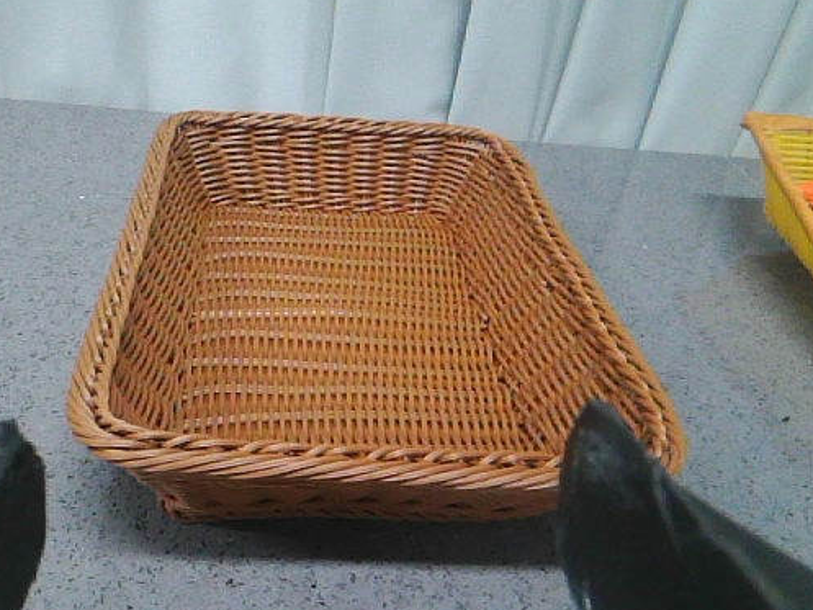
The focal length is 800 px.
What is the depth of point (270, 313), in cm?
45.7
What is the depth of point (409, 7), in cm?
68.0
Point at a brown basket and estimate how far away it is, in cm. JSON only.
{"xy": [354, 316], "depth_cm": 46.1}
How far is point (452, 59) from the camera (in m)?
0.710
